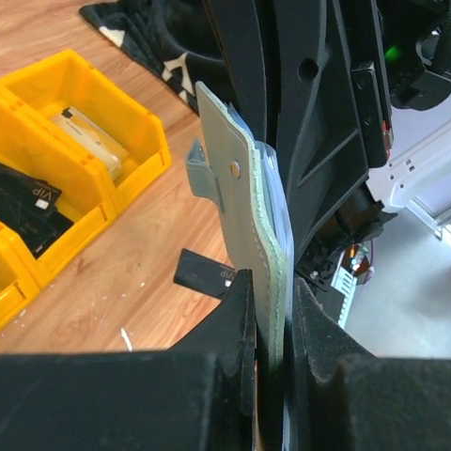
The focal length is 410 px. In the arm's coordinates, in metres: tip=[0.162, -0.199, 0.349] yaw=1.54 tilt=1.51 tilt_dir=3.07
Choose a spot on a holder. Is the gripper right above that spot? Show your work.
Holder: pixel (245, 208)
Spot straight below the gripper: (95, 422)
Offset right in the image ≈ -0.028 m (measured in the arm's xy plane; from this camera angle, the point appears right of the landing spot)
Offset up in the image ≈ 0.003 m
Image right, in the arm's axes = (cos(yaw), sin(yaw)) = (cos(1.54), sin(1.54)) = (0.031, 1.000)
Image up, in the arm's axes = (-sin(yaw), cos(yaw)) = (-1.000, 0.031)
Move = offset right · image right + offset up · image up = -0.028 · (0.031, 1.000) + 0.003 · (-1.000, 0.031) = (-0.004, -0.028) m
Target = tip + move = (0.162, -0.199) + (-0.004, -0.028) = (0.158, -0.227) m
Length of the move = √((-0.004)² + (-0.028)²) = 0.028 m
Lined up (within 0.02 m)? 0.028 ≥ 0.02, so no
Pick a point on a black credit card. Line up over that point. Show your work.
Black credit card: pixel (206, 272)
Spot straight below the gripper: (95, 422)
Offset right in the image ≈ 0.089 m
Offset up in the image ≈ 0.194 m
Image right, in the arm's axes = (cos(yaw), sin(yaw)) = (cos(1.54), sin(1.54)) = (0.031, 1.000)
Image up, in the arm's axes = (-sin(yaw), cos(yaw)) = (-1.000, 0.031)
Move = offset right · image right + offset up · image up = 0.089 · (0.031, 1.000) + 0.194 · (-1.000, 0.031) = (-0.191, 0.095) m
Target = tip + move = (0.162, -0.199) + (-0.191, 0.095) = (-0.029, -0.104) m
Length of the move = √((-0.191)² + 0.095²) = 0.213 m
Lined up before the move (within 0.02 m)? 0.213 ≥ 0.02, so no
